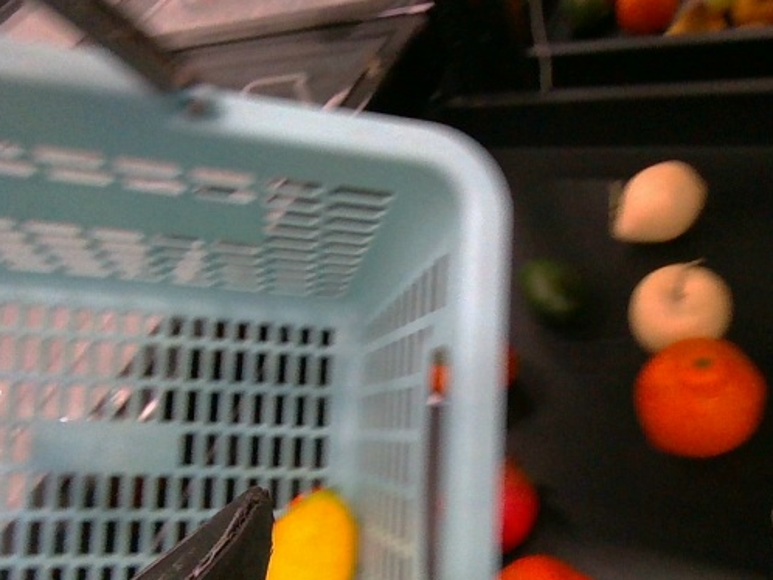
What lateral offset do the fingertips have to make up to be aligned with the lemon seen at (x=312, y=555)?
Left: 103 millimeters

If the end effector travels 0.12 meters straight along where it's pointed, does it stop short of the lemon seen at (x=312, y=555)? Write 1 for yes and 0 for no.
1

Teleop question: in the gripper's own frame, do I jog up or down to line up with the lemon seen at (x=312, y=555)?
Down

